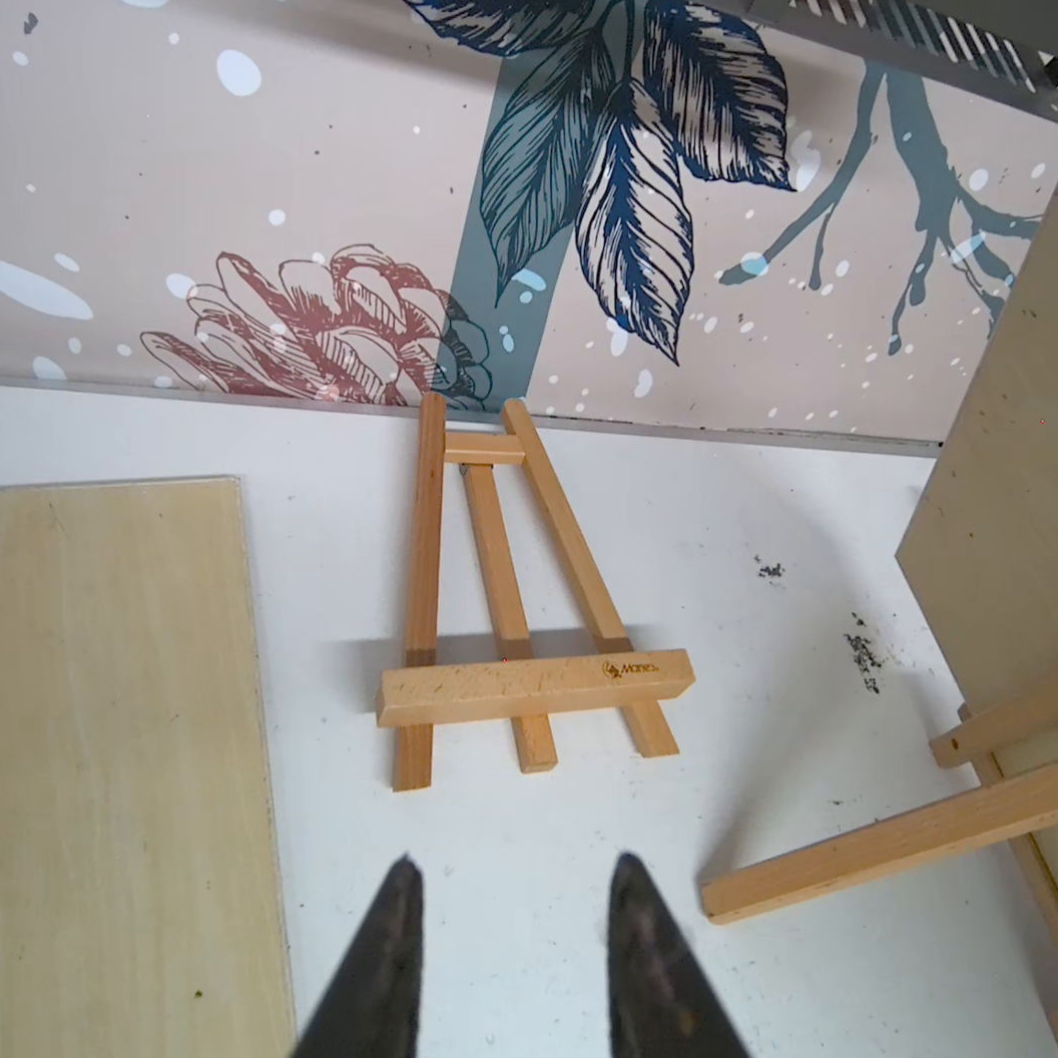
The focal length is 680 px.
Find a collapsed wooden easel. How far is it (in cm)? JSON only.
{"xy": [519, 688], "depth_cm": 37.5}
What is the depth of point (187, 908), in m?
0.30
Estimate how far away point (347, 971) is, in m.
0.07
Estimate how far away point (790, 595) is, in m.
0.55
